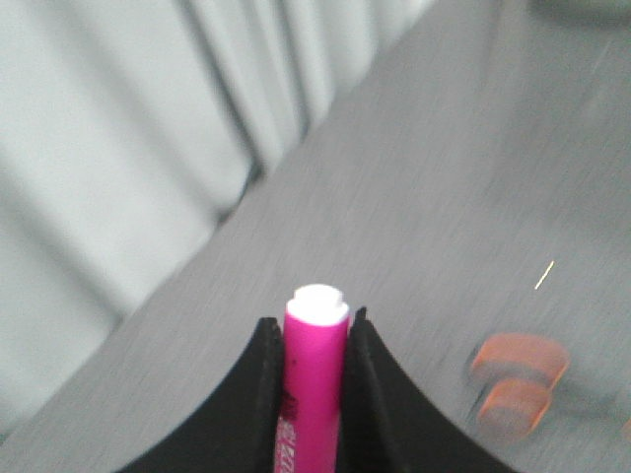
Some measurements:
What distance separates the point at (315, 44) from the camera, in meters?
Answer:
0.614 meters
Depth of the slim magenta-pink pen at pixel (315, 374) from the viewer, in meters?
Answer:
0.101 meters
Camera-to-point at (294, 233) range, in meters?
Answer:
0.537 meters
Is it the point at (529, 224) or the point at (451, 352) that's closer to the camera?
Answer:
The point at (451, 352)
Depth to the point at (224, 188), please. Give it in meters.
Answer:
0.572 meters
